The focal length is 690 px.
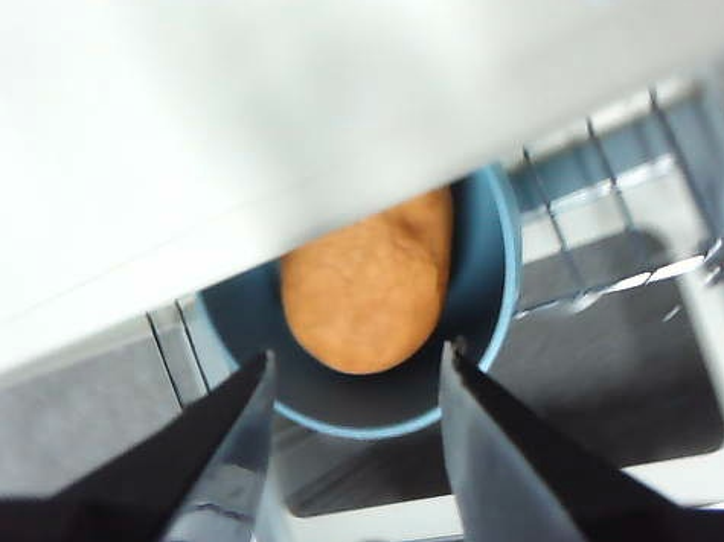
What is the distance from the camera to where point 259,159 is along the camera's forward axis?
0.446 feet

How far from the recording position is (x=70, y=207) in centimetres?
16.6

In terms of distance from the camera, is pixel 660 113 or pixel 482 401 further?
pixel 660 113

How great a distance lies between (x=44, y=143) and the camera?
16.6 centimetres

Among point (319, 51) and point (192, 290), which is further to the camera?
point (192, 290)

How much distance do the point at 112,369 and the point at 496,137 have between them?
1.393ft

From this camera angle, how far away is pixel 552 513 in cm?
8.2

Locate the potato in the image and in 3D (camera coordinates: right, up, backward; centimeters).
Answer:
[368, 291], at (0.2, -0.6, -20.9)

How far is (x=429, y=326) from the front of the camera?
0.707 ft

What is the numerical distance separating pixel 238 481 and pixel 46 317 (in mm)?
99

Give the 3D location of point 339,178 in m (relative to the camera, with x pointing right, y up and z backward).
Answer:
(-0.004, 0.017, -0.128)

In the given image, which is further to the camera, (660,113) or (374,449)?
(374,449)

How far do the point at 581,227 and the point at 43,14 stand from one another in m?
0.207

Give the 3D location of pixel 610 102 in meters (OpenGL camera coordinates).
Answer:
(0.038, 0.026, -0.104)

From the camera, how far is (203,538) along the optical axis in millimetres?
90

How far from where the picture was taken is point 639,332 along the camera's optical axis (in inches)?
12.07

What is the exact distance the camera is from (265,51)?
129 mm

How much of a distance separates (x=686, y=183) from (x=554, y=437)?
19.1 cm
